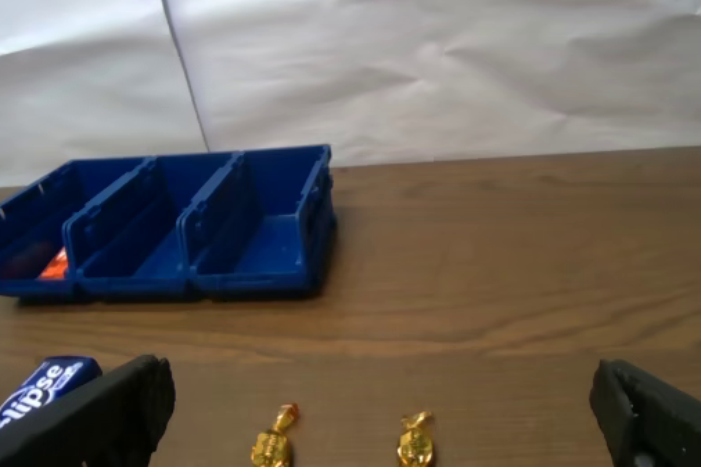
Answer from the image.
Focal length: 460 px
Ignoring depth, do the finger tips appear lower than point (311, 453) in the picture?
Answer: No
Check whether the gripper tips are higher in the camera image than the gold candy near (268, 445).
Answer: Yes
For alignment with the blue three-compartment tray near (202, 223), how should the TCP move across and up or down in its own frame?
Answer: 16.0cm to the left, 10.8cm down
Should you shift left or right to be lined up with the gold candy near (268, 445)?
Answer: Left
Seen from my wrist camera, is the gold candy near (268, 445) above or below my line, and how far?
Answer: 16.8cm down
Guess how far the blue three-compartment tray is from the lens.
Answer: Approximately 38.1cm
